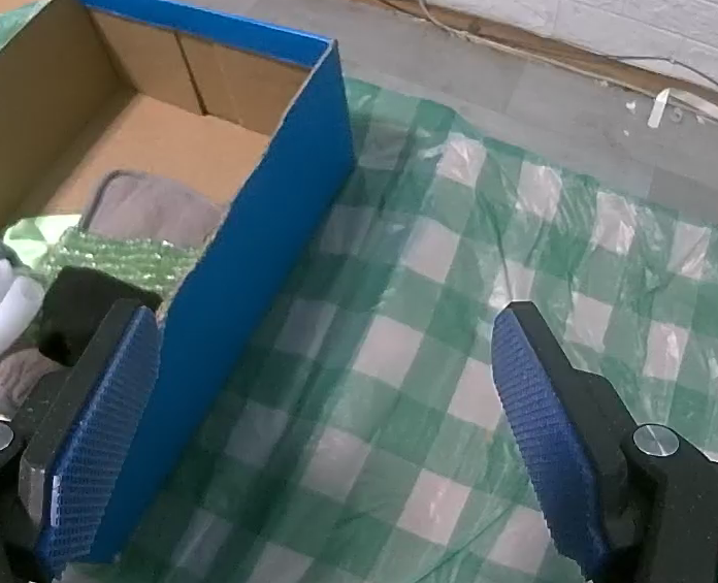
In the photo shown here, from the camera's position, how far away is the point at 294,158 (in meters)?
0.33

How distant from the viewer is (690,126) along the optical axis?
0.87 meters

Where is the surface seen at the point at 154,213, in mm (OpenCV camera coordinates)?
(-131, -48, 393)

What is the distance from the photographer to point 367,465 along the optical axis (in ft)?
1.11

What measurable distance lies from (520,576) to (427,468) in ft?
0.27

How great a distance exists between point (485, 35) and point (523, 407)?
0.98m

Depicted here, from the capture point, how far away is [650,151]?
2.822 ft

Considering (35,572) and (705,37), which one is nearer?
(35,572)

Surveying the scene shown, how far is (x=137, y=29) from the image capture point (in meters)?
0.41

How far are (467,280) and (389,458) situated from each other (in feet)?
0.38

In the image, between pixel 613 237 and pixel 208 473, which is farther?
pixel 613 237

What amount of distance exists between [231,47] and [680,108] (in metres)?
0.78

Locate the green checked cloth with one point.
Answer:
(612, 363)

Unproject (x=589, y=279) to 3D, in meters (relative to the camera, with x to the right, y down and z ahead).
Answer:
(0.144, -0.003, 0.381)

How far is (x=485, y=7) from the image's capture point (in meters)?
0.93

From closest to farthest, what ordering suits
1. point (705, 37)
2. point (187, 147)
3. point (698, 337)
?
point (698, 337)
point (187, 147)
point (705, 37)

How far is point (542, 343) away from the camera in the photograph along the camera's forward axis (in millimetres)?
102

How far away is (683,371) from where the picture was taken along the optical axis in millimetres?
358

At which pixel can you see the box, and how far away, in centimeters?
[271,229], 34.3 centimeters
